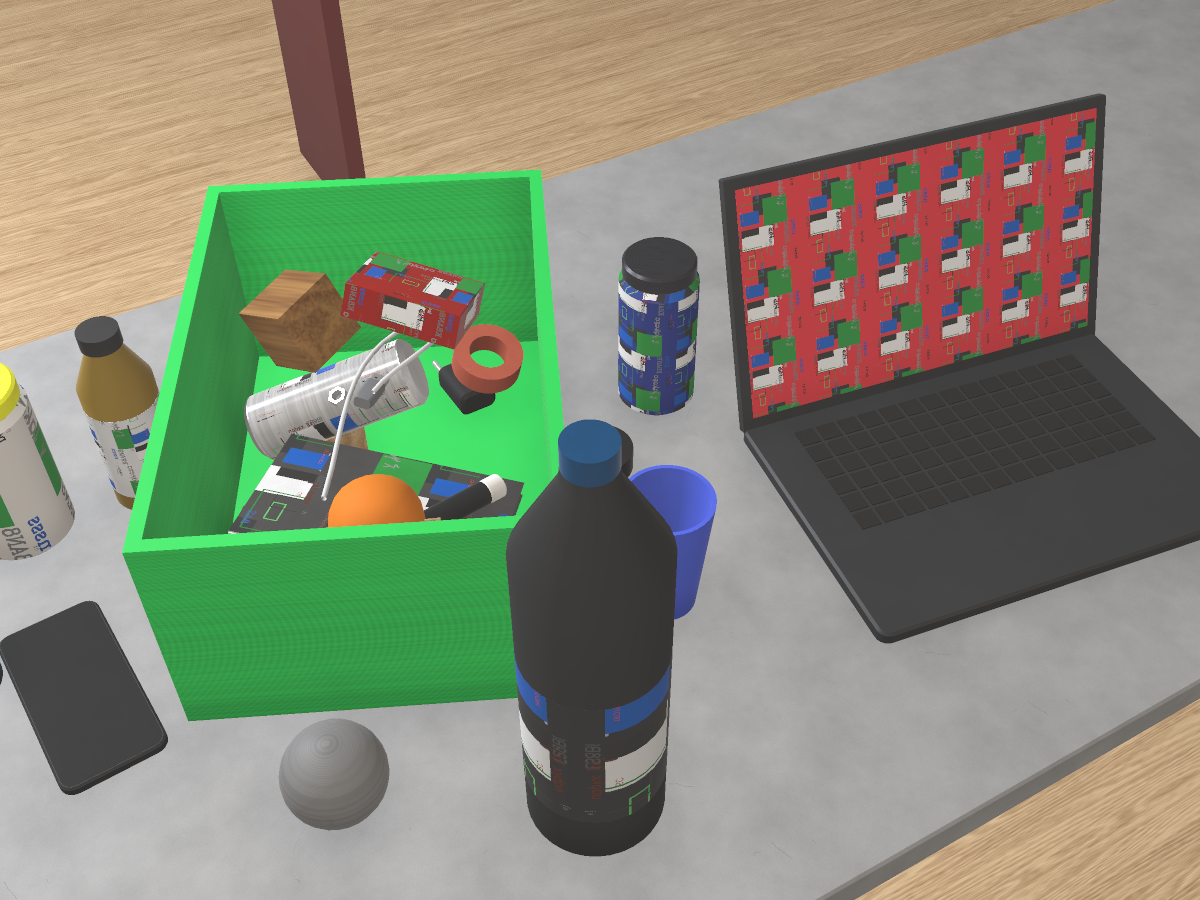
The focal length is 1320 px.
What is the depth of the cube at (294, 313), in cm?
102.8
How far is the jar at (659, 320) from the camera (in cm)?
108.9
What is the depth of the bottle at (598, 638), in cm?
68.9
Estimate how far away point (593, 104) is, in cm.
274.6
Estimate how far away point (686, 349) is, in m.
1.05
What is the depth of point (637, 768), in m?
0.75
